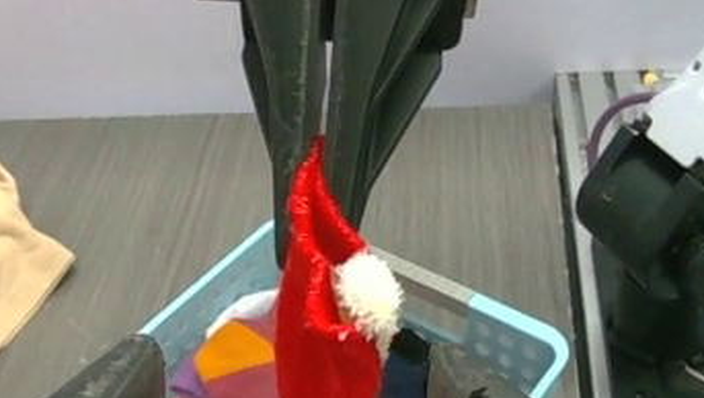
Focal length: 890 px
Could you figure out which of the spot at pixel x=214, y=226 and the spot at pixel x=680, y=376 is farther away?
I'd go with the spot at pixel x=214, y=226.
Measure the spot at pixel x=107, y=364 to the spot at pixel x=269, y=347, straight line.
I'd say 35.8 cm.
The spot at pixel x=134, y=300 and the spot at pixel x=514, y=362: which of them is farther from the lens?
Looks like the spot at pixel x=134, y=300.
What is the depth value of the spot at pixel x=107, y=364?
It's about 12.6 cm away.
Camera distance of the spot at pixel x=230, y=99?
The spot at pixel x=230, y=99 sits about 84.5 cm away.
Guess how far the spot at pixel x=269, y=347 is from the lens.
Looks like 47.9 cm.
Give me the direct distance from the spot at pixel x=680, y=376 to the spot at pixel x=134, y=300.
37.4 cm or so.
